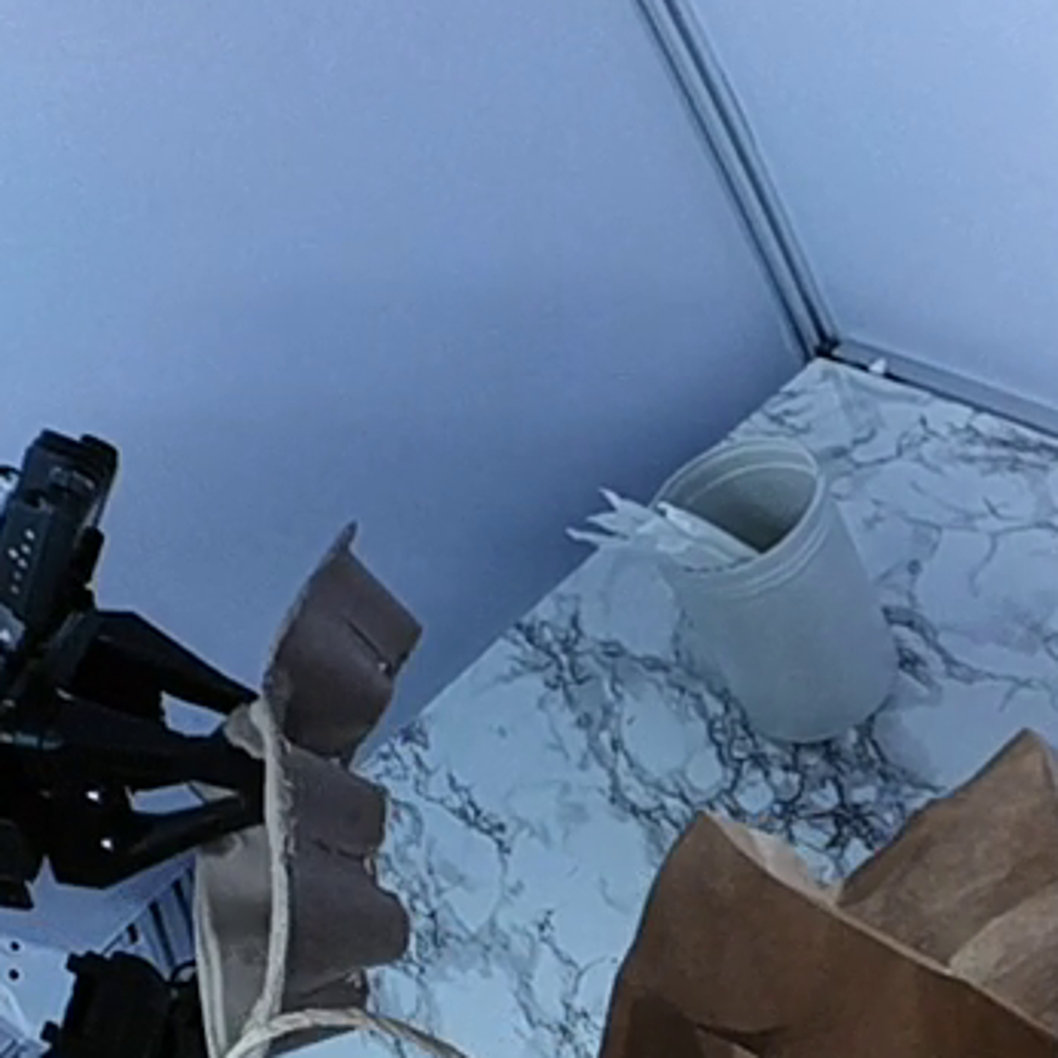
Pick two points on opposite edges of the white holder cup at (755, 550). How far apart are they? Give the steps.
True span ~ 18.3 cm
Edge pixels: (710, 450), (837, 732)
Span in pixels = sqrt((837 - 710)**2 + (732 - 450)**2) = 309 px
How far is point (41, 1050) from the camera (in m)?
0.543
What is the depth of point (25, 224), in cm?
55.7
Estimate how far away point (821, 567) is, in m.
0.551
